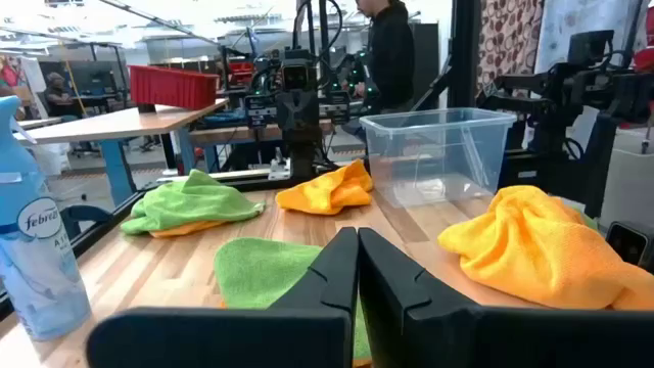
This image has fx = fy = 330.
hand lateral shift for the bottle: 301 mm to the left
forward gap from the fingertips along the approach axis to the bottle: 181 mm
